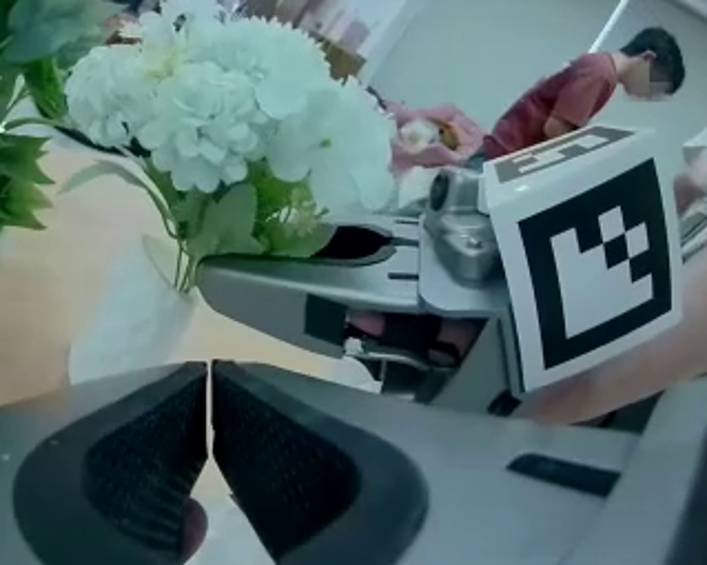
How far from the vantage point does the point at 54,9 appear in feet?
0.29

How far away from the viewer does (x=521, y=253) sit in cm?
10.2

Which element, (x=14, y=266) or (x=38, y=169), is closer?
(x=38, y=169)

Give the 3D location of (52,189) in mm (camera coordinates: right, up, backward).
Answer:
(-377, 104, -299)

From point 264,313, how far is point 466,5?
12.195 ft

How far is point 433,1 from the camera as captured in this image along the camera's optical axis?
9.084ft

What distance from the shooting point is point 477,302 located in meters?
0.11

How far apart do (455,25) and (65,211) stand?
11.751 feet

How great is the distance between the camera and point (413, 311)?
0.12 meters

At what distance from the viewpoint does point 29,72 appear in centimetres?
10.2

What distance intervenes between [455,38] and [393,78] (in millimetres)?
713

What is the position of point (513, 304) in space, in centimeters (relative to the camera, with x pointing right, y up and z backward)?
(4.9, -0.8, -11.0)

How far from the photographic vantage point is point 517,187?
0.321ft

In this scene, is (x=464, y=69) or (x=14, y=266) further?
(x=464, y=69)

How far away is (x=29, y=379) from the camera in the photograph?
0.686ft

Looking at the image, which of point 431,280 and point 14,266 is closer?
point 431,280

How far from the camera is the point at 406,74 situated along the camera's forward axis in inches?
120.27

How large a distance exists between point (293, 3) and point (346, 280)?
15.770 ft

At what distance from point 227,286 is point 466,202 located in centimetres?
10.4

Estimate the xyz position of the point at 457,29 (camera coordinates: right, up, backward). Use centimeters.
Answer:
(116.0, 219.9, -272.4)

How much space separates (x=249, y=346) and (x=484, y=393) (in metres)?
0.34

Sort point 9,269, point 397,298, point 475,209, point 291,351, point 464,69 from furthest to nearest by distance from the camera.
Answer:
1. point 464,69
2. point 291,351
3. point 9,269
4. point 475,209
5. point 397,298

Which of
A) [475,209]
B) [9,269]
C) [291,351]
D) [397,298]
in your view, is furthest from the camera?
[291,351]
